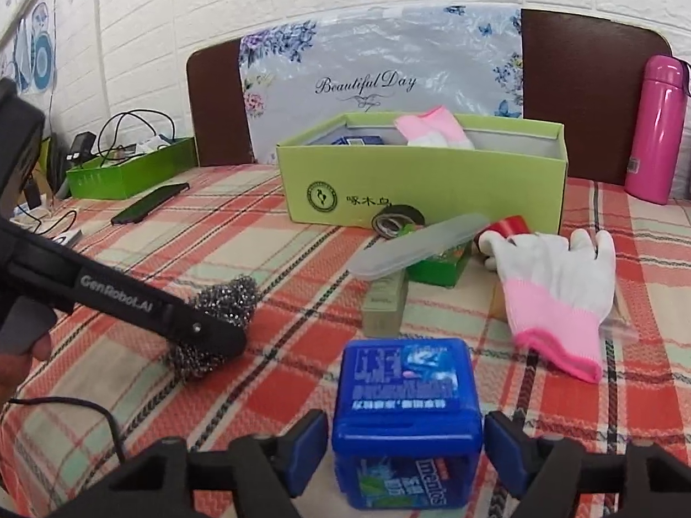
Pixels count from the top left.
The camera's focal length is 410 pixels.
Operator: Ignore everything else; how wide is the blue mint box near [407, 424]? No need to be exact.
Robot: Best guess: 5 centimetres.
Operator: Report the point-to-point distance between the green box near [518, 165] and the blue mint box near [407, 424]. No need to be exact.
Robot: ~26 centimetres
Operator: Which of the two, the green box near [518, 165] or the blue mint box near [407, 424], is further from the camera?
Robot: The green box is the more distant one.
